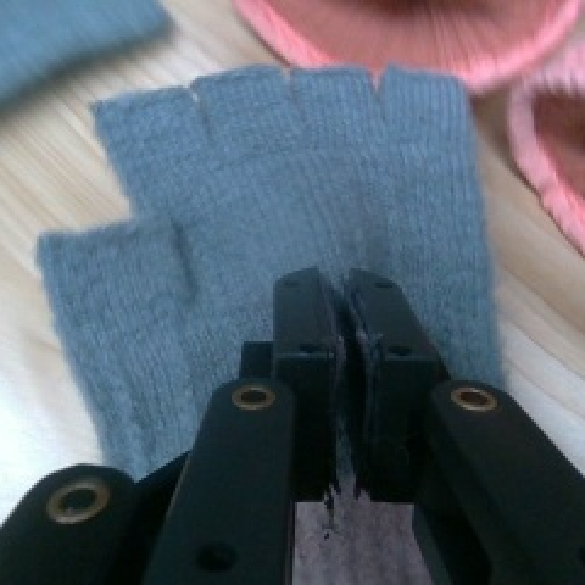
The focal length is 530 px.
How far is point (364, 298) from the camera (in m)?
0.093
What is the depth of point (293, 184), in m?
0.125
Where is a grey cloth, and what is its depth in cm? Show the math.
Pixel: (301, 169)
Opposite edges: (51, 306), (479, 197)
Apparent span = sqrt((479 - 51)**2 + (306 - 197)**2) = 442 px
Physical span ~ 10.6 cm
Distance = focal length * physical span / apparent span = 530 * 10.6 / 442 = 12.7 cm
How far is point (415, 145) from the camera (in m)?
0.130
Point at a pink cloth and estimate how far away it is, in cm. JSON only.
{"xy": [476, 40], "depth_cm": 14.3}
